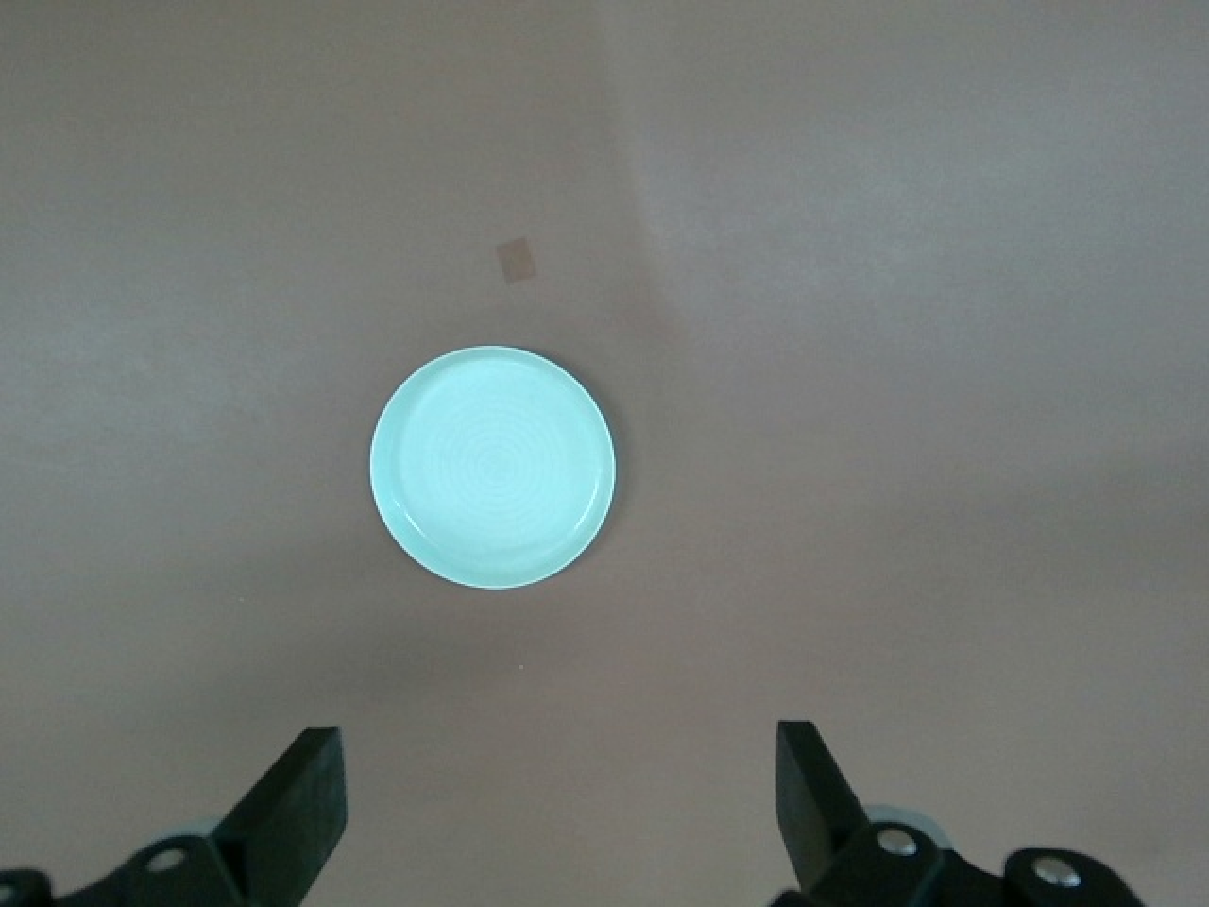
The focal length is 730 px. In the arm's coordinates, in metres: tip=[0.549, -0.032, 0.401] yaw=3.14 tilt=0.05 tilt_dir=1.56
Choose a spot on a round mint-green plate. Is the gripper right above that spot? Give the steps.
Round mint-green plate: at (493, 467)
Where the gripper would land: (597, 472)
Gap right in the picture ≈ -0.080 m
Gap up in the picture ≈ 0.005 m
Picture right, in the arm's axes = (cos(yaw), sin(yaw)) = (cos(3.14), sin(3.14)) = (-1.000, 0.002)
Picture up, in the arm's axes = (-sin(yaw), cos(yaw)) = (-0.002, -1.000)
Move = gap right × picture right + gap up × picture up = -0.080 × (-1.000, 0.002) + 0.005 × (-0.002, -1.000) = (0.080, -0.005) m
Goal = tip + move = (0.549, -0.032) + (0.080, -0.005) = (0.629, -0.037) m
Length of the move = √(0.080² + (-0.005)²) = 0.080 m
Lined up (within 0.02 m)? 0.080 ≥ 0.02, so no
